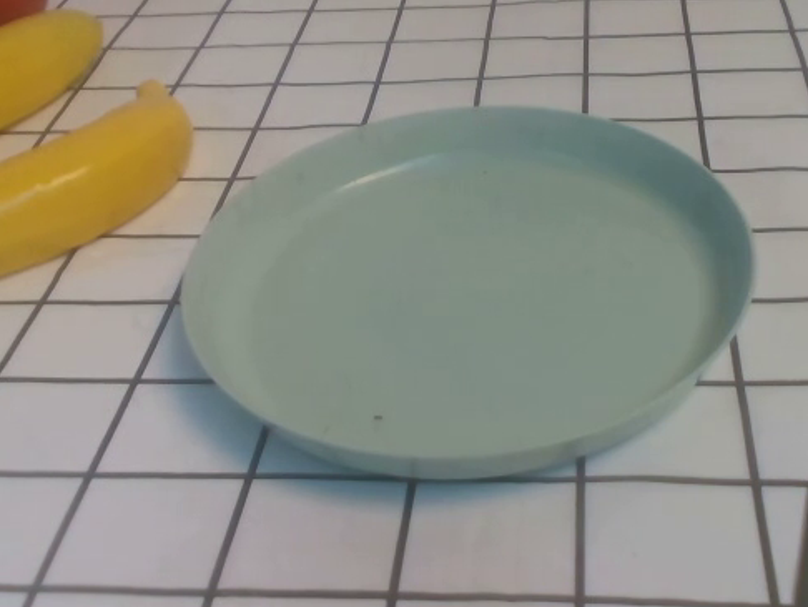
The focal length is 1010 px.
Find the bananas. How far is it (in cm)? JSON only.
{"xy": [72, 175], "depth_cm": 39.2}
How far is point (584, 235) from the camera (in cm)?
38.9
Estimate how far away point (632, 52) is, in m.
0.51
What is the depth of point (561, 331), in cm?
34.9
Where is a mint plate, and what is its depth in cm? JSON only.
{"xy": [468, 276], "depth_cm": 37.5}
